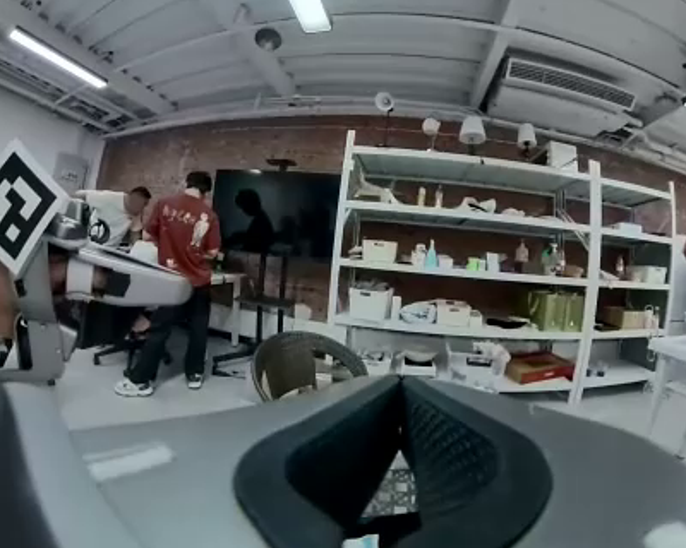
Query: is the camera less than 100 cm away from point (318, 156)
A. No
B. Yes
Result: A.
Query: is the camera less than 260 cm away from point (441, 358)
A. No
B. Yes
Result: B.
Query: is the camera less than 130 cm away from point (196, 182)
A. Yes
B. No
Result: B.
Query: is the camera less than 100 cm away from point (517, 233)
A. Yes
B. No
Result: B.
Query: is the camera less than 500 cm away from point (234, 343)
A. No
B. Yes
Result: B.
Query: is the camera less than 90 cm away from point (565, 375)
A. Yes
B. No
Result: B.
